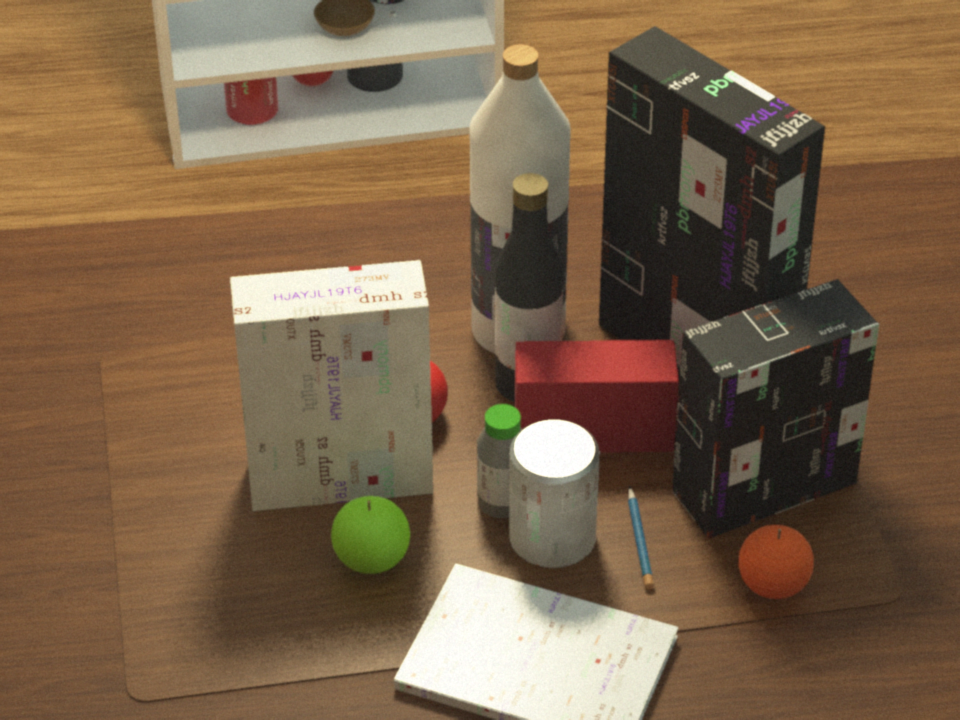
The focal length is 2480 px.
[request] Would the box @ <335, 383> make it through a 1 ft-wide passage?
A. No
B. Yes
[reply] B. Yes
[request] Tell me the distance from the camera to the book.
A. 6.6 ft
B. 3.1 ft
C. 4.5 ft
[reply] A. 6.6 ft
